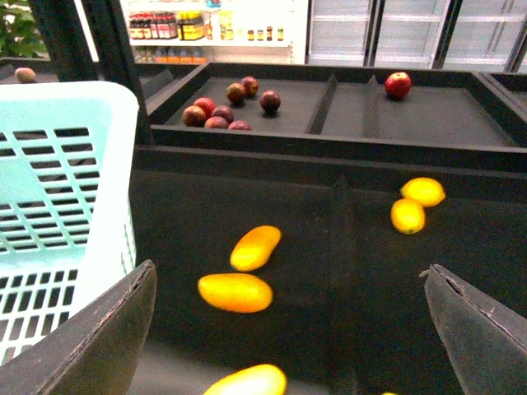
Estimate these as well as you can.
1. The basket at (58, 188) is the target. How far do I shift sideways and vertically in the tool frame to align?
0.216 m to the left and 0.083 m down
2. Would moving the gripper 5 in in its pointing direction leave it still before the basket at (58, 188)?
Yep
